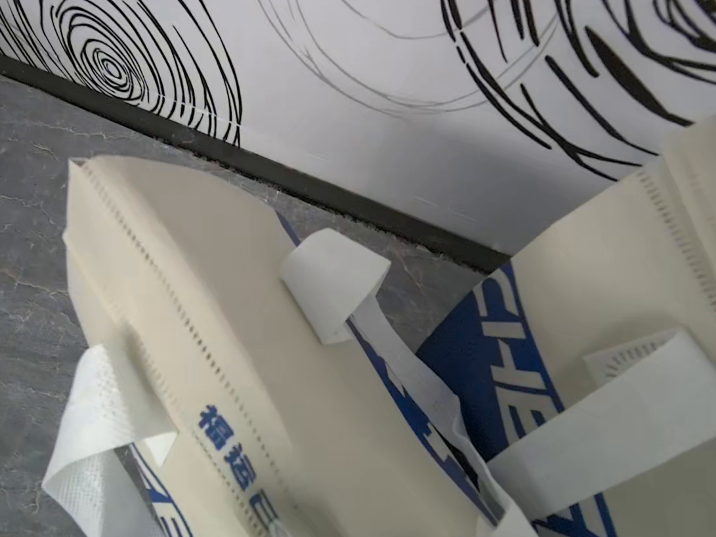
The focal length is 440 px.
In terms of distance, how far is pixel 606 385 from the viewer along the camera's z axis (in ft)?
0.487

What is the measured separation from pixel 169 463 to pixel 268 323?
6.1cm

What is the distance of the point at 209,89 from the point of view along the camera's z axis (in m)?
0.421

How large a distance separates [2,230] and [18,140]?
9.5 cm

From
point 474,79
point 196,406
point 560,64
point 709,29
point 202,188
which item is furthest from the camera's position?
point 474,79

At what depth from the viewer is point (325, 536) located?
0.090 metres

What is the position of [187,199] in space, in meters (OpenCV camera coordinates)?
(-0.047, -0.017, 0.119)

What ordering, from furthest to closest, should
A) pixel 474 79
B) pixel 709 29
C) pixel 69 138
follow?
pixel 69 138 > pixel 474 79 > pixel 709 29

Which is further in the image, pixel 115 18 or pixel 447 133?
pixel 115 18

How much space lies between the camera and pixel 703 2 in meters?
0.246

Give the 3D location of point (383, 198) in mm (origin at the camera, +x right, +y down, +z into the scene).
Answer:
(22, -61, 437)

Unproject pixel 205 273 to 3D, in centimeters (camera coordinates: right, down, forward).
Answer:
(-3.8, 0.1, 10.6)

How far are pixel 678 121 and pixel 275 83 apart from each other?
0.286 meters

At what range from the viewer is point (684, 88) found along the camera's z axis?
278 mm

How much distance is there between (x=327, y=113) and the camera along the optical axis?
0.391 metres

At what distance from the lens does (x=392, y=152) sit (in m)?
0.396

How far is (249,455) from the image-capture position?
3.83 inches

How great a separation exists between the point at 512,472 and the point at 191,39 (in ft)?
1.279

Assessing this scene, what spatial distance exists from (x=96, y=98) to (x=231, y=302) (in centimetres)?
48.0

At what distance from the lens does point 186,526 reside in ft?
0.454

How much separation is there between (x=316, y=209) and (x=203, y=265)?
310 millimetres

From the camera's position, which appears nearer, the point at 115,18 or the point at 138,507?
the point at 138,507
